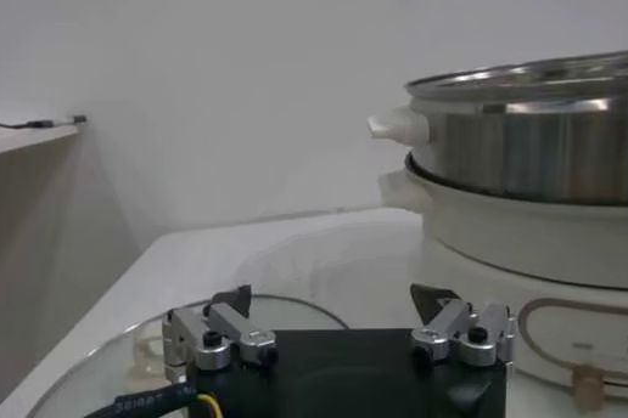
Question: How wide is the white handle seen at [401, 126] where the fingers would close on it?
Answer: approx. 49 millimeters

Question: how far away is the white handle seen at [401, 126] from the camera in this shot
Answer: approx. 320 millimeters

